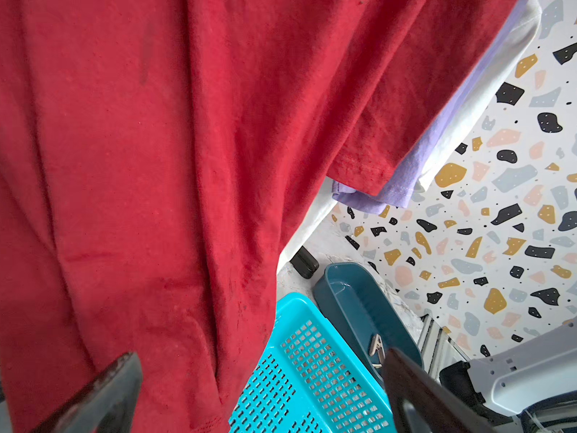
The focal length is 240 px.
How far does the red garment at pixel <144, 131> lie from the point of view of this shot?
128 mm

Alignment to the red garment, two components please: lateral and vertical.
62 mm to the left and 72 mm up

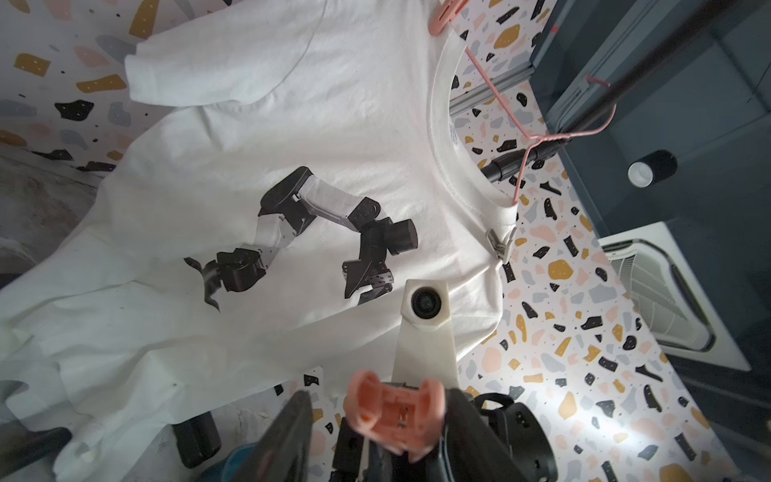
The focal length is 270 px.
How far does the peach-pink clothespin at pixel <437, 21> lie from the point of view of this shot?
294 mm

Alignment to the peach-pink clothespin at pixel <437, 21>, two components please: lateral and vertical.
62 mm to the right and 165 mm up

